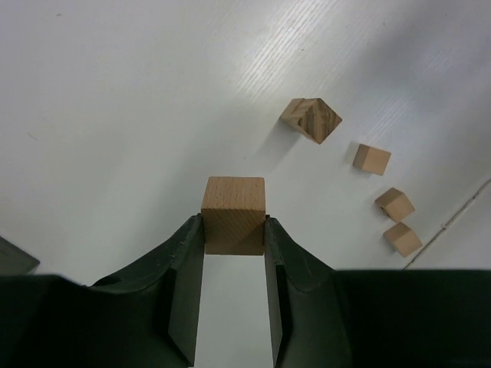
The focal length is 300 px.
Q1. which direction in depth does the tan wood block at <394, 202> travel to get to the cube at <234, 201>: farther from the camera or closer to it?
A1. closer

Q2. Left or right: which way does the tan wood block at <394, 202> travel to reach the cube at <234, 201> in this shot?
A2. left

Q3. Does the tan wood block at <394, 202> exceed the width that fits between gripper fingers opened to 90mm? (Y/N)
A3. N

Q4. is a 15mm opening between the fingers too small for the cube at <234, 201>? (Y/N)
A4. Y

